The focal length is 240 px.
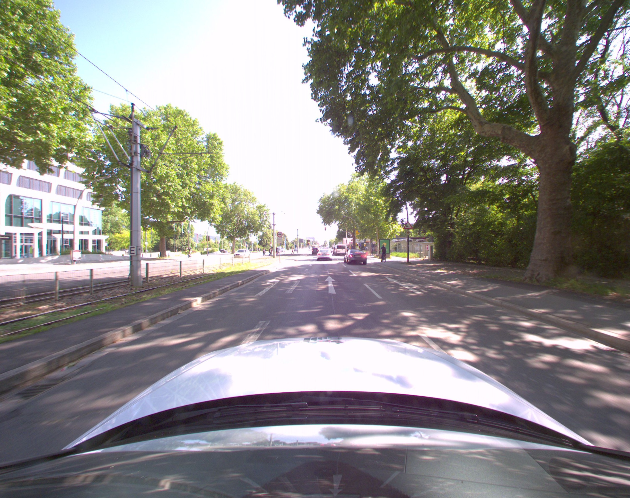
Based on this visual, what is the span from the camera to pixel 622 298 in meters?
5.41

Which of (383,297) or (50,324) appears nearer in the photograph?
(50,324)

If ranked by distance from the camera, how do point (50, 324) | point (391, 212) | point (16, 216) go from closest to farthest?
point (50, 324)
point (391, 212)
point (16, 216)

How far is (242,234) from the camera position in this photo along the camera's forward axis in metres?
59.7

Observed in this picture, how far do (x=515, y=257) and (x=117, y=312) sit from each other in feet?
62.3

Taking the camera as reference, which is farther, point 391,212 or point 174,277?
point 391,212

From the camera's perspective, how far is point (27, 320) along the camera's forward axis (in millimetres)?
5432

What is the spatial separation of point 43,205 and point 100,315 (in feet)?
205

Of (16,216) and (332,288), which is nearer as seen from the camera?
(332,288)

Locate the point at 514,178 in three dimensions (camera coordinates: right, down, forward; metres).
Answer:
(10.32, -3.61, 12.49)

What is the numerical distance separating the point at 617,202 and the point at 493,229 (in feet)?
20.0

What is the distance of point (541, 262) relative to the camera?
25.4 feet

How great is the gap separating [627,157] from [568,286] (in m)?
5.46

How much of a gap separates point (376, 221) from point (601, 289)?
25.5 metres

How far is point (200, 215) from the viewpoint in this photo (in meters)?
32.4

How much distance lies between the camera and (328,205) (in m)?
51.4

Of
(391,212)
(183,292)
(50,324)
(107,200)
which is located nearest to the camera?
(50,324)

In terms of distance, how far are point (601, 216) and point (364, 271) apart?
10.8m

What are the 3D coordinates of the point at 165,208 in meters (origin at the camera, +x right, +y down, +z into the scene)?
(-18.13, -4.54, 27.77)

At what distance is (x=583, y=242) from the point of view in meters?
11.6

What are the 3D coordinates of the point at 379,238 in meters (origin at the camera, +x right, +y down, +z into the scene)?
(8.97, -1.38, 35.19)

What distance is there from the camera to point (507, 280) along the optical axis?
8725 mm

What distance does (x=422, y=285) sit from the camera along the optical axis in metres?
9.71
